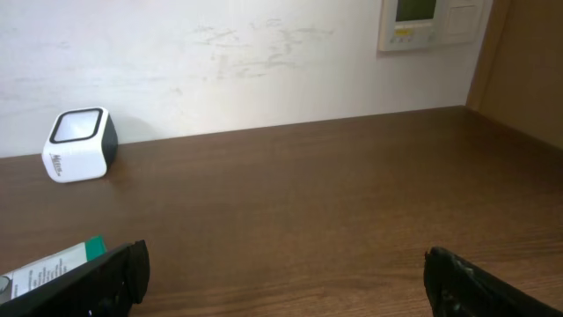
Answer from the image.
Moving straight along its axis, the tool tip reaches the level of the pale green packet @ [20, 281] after 13.2 cm.
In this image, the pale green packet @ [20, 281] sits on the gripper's left.
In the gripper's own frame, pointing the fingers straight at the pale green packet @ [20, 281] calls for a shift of 25.8 cm left and 15.8 cm down.
